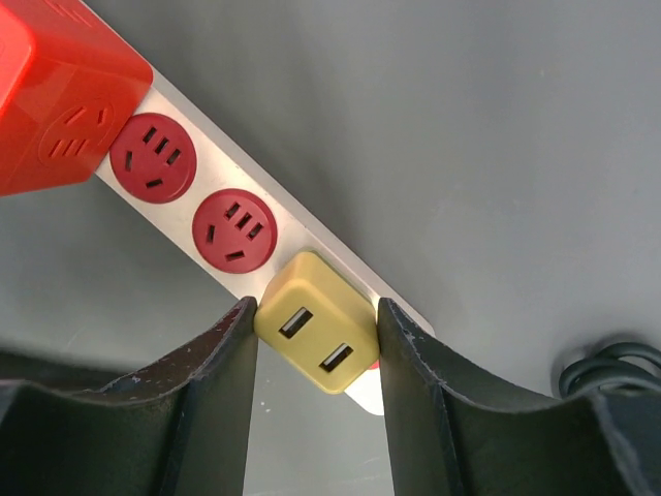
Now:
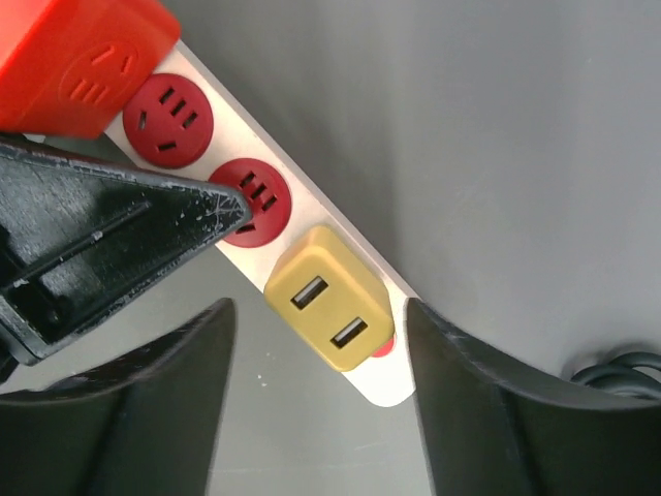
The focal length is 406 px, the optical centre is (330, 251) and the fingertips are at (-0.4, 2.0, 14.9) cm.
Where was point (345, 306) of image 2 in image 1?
[330, 333]
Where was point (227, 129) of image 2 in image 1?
[209, 163]
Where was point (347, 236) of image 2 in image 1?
[333, 257]
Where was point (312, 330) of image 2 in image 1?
[301, 357]
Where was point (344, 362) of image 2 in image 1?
[334, 384]
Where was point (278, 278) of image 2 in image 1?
[266, 308]
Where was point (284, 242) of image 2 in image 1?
[273, 266]
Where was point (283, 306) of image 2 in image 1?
[272, 336]
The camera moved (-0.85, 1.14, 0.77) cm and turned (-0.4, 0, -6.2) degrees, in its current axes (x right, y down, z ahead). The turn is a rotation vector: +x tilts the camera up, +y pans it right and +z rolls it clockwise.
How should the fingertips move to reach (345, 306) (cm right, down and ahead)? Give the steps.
Same point in image 1: (330, 333)
Lens distortion: small
Without the rotation = (330, 333) rotated by (0.4, 0, 6.2) degrees = (321, 330)
Disparity in x = 321 − 345 = -24 px
Pixels from centre = 321 − 330 = -9 px
Depth = (focal length × move right − pixels from centre × move ahead) / disparity = (406 × (-0.85) − (-9) × 0.77) / (-24) = (-345.1 − (-6.93)) / (-24) = -338.17 / (-24) = 14.1 cm
Right of the camera = (x − centre x) × depth / focal length = (345 − 330) × 14.1 / 406 = 0.5 cm
Down from the camera = (y − centre y) × depth / focal length = (306 − 251) × 14.1 / 406 = 1.9 cm
Offset = (right, down, depth) − fingertips = (0.5, 1.9, 14.1) − (-0.4, 2.0, 14.9) = (0.9, -0.1, -0.8) cm
Between the fingers? yes
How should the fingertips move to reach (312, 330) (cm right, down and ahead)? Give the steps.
Same point in image 1: (301, 357)
Lens distortion: small
Without the rotation = (301, 357) rotated by (0.4, 0, 6.2) degrees = (290, 350)
Disparity in x = 290 − 312 = -22 px
Pixels from centre = 290 − 330 = -40 px
Depth = (focal length × move right − pixels from centre × move ahead) / disparity = (406 × (-0.85) − (-40) × 0.77) / (-22) = (-345.1 − (-30.8)) / (-22) = -314.3 / (-22) = 14.3 cm
Right of the camera = (x − centre x) × depth / focal length = (312 − 330) × 14.3 / 406 = -0.6 cm
Down from the camera = (y − centre y) × depth / focal length = (330 − 251) × 14.3 / 406 = 2.8 cm
Offset = (right, down, depth) − fingertips = (-0.6, 2.8, 14.3) − (-0.4, 2.0, 14.9) = (-0.2, 0.8, -0.6) cm
Between the fingers? yes
